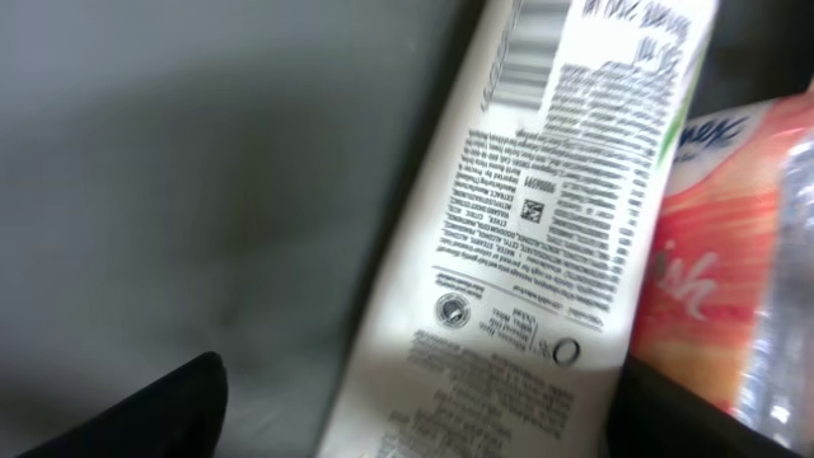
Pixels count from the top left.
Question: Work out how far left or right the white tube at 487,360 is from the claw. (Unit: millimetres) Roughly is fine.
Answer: 17 mm to the right.

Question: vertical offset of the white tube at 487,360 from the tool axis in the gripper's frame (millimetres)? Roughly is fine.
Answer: 10 mm up.

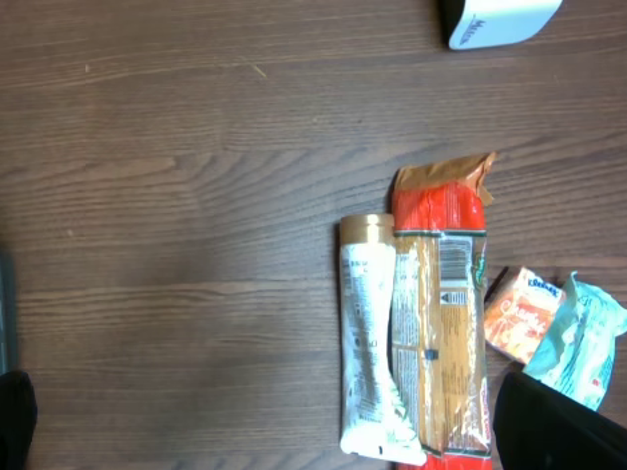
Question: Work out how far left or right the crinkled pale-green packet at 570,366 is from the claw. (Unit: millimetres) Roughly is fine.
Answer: 269 mm to the right.

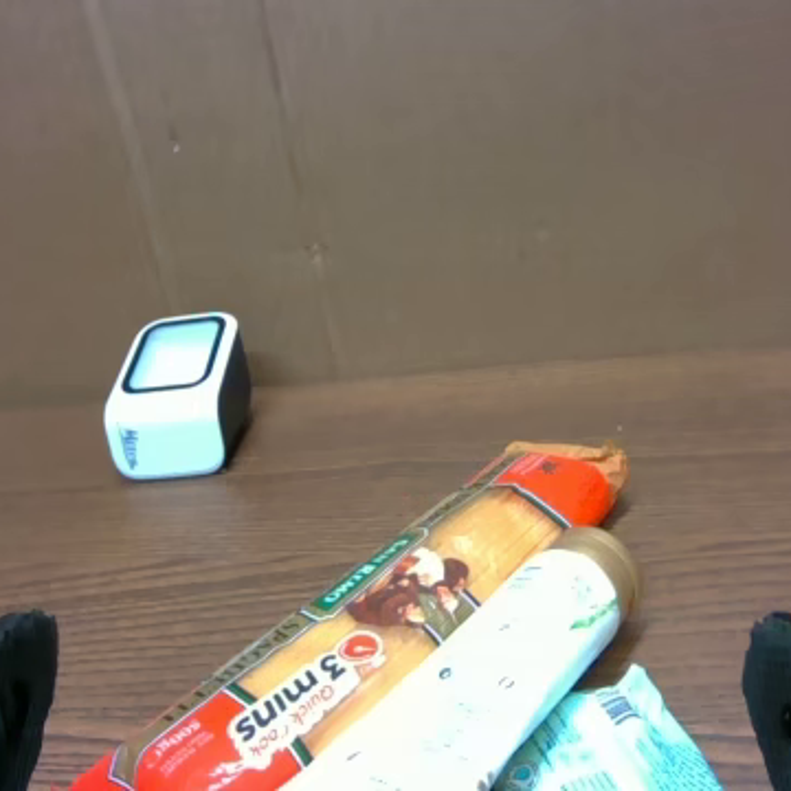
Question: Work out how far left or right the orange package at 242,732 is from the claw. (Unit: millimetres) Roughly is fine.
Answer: 58 mm to the left.

